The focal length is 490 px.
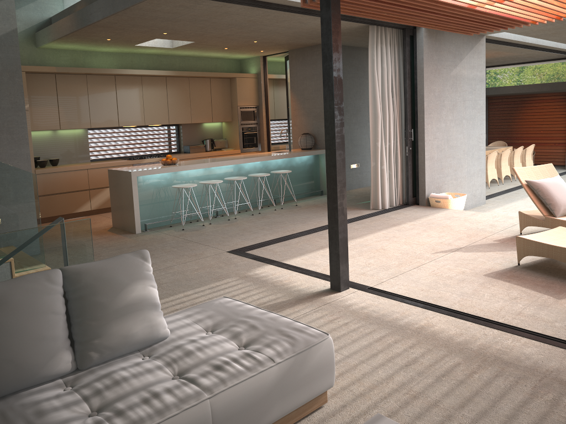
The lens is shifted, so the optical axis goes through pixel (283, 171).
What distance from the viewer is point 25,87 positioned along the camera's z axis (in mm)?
7774

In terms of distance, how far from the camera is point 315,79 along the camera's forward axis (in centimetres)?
968

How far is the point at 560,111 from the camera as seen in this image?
18095 mm

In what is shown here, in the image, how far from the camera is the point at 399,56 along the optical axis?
8.13m

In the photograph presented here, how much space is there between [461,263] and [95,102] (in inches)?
267

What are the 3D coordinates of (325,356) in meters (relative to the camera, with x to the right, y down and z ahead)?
(0.22, 0.97, 2.54)

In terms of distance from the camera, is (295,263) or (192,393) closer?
(192,393)

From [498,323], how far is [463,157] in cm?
584

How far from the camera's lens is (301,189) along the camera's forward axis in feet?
31.0

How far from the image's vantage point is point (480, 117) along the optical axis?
30.6 ft

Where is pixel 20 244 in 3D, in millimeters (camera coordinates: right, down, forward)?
(-1507, 424, 2806)

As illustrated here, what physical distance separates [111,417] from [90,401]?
7.6 inches

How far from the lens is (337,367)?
3.02 meters

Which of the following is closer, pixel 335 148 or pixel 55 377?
pixel 55 377

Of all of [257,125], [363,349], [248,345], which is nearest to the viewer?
[248,345]

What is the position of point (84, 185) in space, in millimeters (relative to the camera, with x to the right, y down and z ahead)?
(-3449, 246, 8478)

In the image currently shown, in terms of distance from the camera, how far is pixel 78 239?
3028mm

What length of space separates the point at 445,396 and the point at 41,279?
2.17m

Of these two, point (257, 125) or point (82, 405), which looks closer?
point (82, 405)

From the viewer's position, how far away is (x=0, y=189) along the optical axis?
4.61m

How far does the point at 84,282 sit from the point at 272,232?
439cm

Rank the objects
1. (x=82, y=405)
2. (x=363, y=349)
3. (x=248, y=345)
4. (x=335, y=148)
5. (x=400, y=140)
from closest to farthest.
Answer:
(x=82, y=405) < (x=248, y=345) < (x=363, y=349) < (x=335, y=148) < (x=400, y=140)

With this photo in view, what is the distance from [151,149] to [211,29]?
357cm
